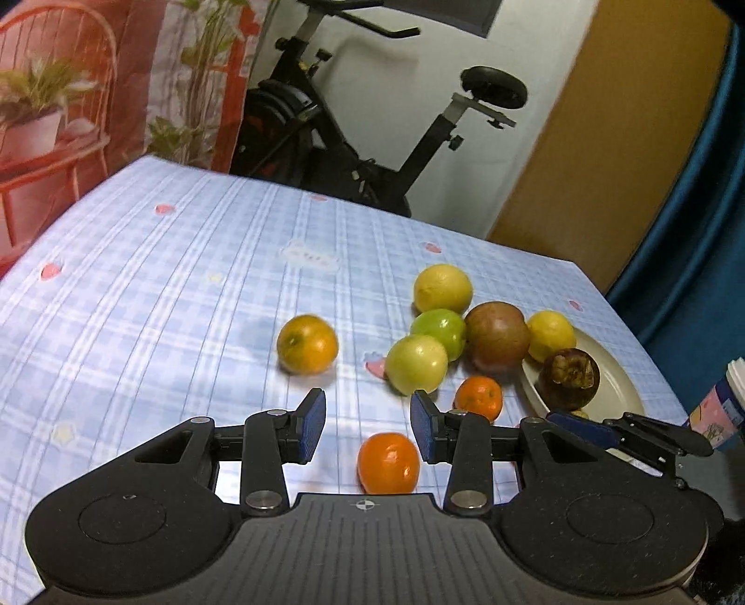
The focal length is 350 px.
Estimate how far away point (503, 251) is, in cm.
56.3
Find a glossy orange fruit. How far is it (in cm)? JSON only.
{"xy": [479, 393], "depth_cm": 24.3}
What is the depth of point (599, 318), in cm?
50.6
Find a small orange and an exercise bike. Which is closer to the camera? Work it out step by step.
Small orange: pixel (306, 341), depth: about 22.2 cm
Exercise bike: pixel (283, 112), depth: about 99.4 cm
Compare the depths: 22.2 < 99.4
Answer: small orange
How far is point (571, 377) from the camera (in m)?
0.257
